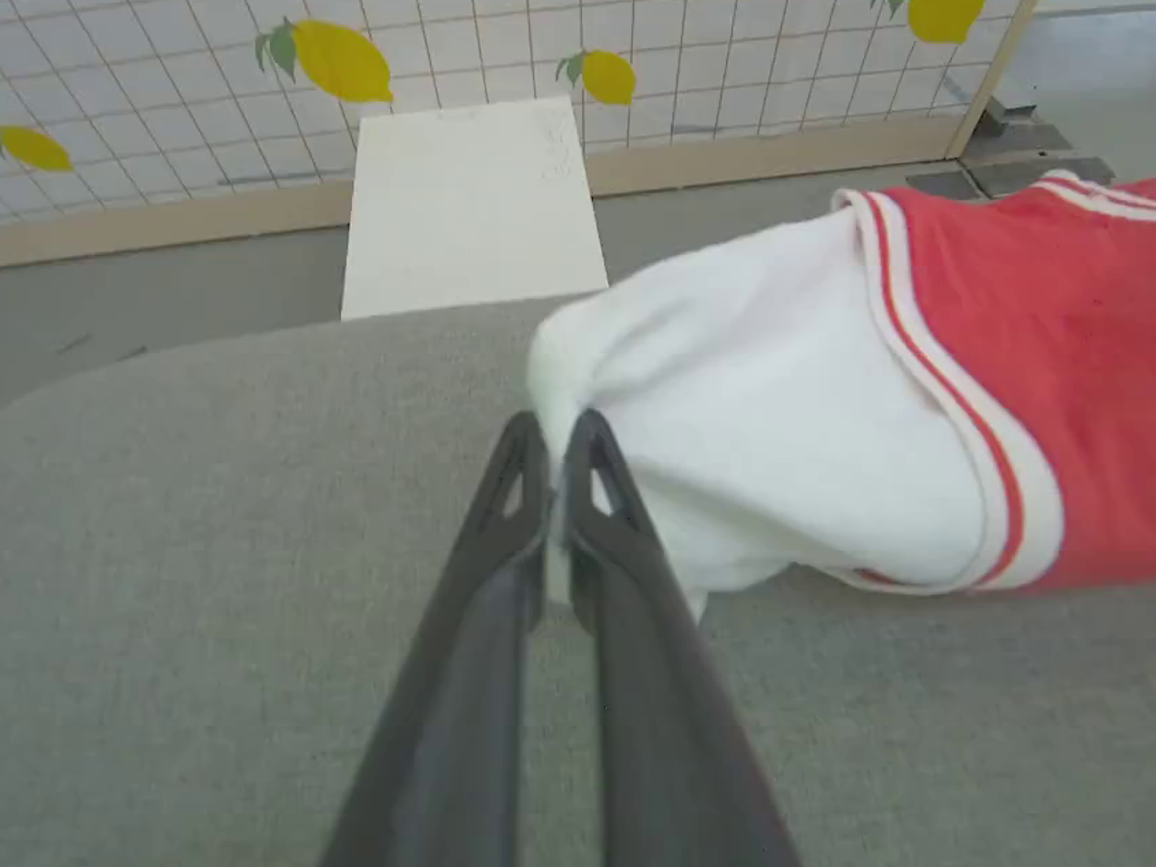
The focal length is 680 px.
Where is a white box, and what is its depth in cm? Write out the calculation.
Pixel: (471, 211)
Opposite edges: (351, 220), (589, 190)
Apparent size = √((589 − 351)² + (220 − 190)²) = 240 px
Physical size ≈ 22.4 cm
Distance = focal length × physical size ÷ apparent size = 680 × 22.4 ÷ 240 = 63.5 cm
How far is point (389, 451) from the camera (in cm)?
23.4
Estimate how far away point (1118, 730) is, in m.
0.162
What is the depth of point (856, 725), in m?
0.169
